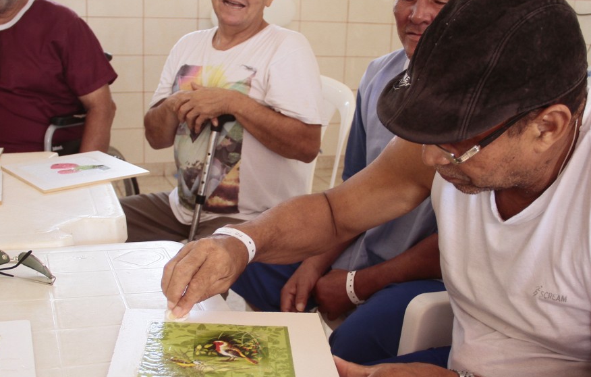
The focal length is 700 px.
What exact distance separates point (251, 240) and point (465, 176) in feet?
1.44

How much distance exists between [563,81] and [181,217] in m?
1.52

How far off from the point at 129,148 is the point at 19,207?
2922 mm

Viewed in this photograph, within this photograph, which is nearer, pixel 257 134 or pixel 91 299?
pixel 91 299

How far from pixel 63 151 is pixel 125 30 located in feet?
5.53

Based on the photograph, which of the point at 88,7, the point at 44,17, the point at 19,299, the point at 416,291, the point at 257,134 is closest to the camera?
the point at 19,299

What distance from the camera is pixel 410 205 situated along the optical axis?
1.50m

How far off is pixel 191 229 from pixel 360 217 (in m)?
0.80

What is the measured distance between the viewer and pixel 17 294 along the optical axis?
109 cm

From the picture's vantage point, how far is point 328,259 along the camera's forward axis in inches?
74.6

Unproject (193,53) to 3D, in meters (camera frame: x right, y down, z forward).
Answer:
(-0.34, -0.45, 2.31)

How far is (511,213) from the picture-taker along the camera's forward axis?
3.87 ft

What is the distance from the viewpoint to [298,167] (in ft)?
7.42

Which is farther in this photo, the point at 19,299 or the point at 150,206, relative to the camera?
the point at 150,206

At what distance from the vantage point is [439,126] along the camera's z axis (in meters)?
0.95

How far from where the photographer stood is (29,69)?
2534mm

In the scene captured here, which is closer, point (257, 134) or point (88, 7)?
point (257, 134)

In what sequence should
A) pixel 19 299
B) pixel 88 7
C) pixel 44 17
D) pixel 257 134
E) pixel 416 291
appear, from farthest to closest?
pixel 88 7 → pixel 44 17 → pixel 257 134 → pixel 416 291 → pixel 19 299

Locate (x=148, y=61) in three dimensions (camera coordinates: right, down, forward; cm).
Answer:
(-89, -76, 420)

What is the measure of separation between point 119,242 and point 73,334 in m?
0.46

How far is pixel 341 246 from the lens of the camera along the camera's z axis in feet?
6.24

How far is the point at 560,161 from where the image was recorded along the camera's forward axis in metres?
1.09

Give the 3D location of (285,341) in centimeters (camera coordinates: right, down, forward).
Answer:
(-1, 21, 98)
